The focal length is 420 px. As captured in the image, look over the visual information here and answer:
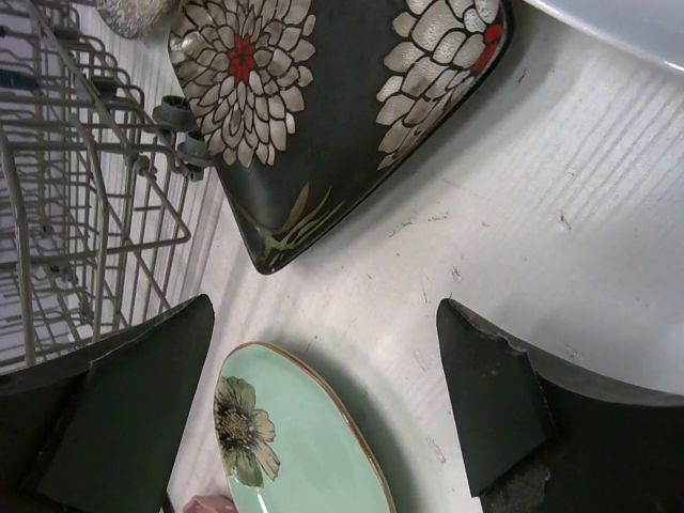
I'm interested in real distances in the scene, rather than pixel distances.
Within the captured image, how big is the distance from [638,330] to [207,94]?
276mm

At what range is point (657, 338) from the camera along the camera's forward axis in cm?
13.8

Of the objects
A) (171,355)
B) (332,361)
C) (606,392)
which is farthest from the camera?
(332,361)

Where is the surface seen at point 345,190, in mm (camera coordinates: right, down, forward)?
(2, -35, 206)

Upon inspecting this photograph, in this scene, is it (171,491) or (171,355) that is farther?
(171,491)

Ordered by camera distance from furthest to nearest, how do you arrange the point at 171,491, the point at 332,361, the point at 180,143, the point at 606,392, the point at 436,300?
the point at 171,491 > the point at 180,143 > the point at 332,361 > the point at 436,300 > the point at 606,392

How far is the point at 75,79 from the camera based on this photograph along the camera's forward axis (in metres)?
0.285

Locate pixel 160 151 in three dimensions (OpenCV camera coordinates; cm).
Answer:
(-11.8, -7.3, 27.1)

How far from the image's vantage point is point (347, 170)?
8.20 inches

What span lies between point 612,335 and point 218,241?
282 mm

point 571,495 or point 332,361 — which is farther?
point 332,361

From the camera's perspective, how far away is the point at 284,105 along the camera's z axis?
0.793 feet

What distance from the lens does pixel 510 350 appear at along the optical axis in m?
0.099

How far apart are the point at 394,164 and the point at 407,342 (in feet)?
0.310

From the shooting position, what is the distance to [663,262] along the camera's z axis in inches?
5.26

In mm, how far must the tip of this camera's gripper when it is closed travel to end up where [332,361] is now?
122

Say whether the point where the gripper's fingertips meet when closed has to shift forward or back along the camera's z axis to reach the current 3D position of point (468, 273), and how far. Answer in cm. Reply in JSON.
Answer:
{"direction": "forward", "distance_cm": 3.5}

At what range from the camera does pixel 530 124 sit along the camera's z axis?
0.155 meters

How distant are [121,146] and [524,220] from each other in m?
0.229

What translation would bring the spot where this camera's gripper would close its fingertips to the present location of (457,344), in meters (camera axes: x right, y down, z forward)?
(0.042, 0.009, -0.020)

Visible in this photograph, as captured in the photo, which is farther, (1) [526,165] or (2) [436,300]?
(2) [436,300]

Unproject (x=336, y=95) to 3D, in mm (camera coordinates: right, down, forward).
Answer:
(-3, -85, 212)

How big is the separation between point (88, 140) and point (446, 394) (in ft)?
0.785

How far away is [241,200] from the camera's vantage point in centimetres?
26.7

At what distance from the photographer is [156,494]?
106 mm

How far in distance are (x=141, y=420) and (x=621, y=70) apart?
0.565ft

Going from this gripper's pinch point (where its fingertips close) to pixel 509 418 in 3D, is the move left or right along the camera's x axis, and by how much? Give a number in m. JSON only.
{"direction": "right", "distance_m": 0.044}
